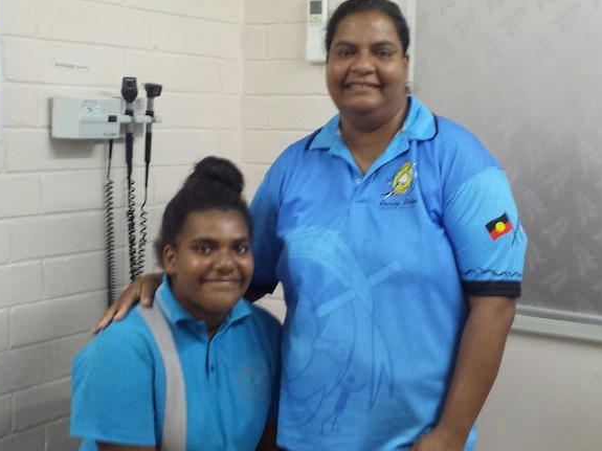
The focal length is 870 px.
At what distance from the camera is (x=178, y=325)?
1638 mm

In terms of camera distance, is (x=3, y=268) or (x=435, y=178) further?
(x=3, y=268)

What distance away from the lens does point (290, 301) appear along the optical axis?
1.71 meters

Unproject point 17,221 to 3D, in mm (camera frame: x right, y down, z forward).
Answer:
(-699, -10, 2127)

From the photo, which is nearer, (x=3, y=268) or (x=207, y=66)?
(x=3, y=268)

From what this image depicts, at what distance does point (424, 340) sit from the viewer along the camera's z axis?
158cm

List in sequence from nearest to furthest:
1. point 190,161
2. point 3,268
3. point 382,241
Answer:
point 382,241 < point 3,268 < point 190,161

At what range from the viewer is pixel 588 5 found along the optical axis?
216 centimetres

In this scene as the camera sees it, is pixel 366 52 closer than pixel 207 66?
Yes

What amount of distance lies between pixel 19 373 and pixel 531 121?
4.78ft

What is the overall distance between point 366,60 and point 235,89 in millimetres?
1176

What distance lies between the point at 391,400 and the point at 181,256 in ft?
1.55

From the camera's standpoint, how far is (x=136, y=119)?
92.6 inches

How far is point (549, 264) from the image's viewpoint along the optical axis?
2.27 m

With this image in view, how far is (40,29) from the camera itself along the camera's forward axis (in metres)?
2.14

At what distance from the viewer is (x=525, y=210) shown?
2.29 metres

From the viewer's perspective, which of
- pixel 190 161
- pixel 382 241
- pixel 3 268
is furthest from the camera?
pixel 190 161

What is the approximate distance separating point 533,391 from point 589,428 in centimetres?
17

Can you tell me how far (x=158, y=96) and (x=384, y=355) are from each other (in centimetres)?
121

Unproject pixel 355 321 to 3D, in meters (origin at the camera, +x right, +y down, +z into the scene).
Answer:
(0.10, 0.18, 1.59)

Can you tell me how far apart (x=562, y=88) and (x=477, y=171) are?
2.47 ft

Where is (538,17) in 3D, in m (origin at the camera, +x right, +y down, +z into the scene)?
(0.60, -0.53, 2.23)

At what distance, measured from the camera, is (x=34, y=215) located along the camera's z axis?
2169 millimetres
